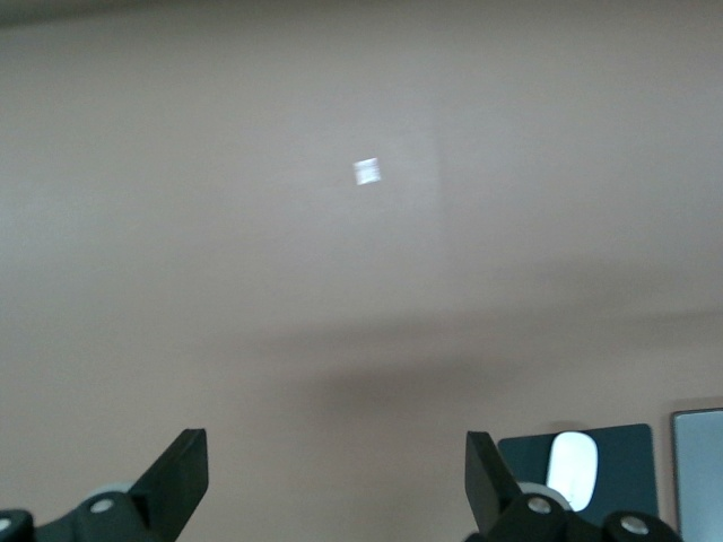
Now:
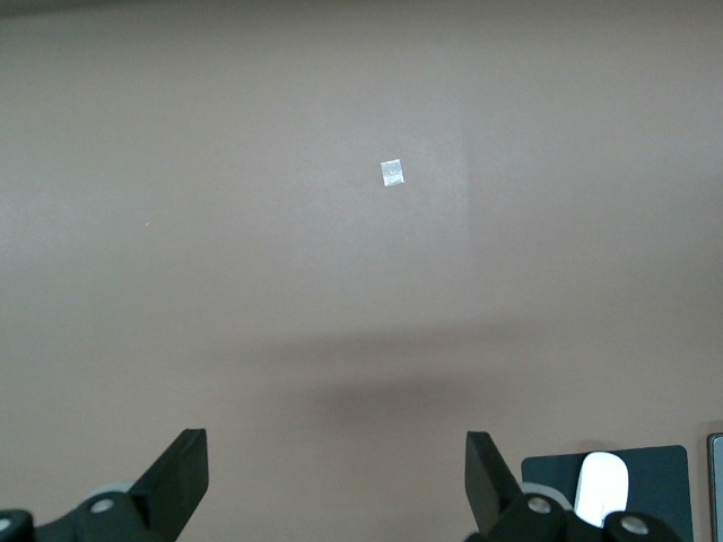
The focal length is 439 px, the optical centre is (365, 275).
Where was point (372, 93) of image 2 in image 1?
[345, 95]
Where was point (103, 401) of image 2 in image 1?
[101, 395]
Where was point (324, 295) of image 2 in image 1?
[306, 289]
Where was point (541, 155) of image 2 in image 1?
[509, 150]
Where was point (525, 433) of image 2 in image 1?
[500, 415]
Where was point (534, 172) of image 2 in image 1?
[503, 167]
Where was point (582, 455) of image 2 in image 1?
[553, 435]
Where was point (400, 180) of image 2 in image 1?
[375, 178]
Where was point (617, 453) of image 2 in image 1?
[586, 432]
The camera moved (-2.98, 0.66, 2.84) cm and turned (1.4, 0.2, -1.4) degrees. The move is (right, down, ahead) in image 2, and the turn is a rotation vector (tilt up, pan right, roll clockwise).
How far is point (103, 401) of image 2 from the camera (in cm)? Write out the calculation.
In image 1: (101, 395)
Lens distortion: small
Without the rotation = (101, 395) rotated by (-1.4, -0.2, 1.4) degrees = (94, 400)
Disparity in x = 94 − 103 = -9 px, too small to triangulate
Depth ≈ 58.9 cm
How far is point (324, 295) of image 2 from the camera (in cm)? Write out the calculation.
In image 1: (306, 289)
Lens distortion: small
Without the rotation = (306, 289) rotated by (-1.4, -0.2, 1.4) degrees = (304, 298)
Disparity in x = 304 − 324 = -20 px
Pixels from centre = 304 − 365 = -61 px
Depth = (focal length × move right − pixels from centre × move ahead) ÷ disparity = (439 × (-2.98) − (-61) × 2.84) ÷ (-20) = (-1308.22 − (-173.24)) ÷ (-20) = -1134.98 ÷ (-20) = 56.7 cm
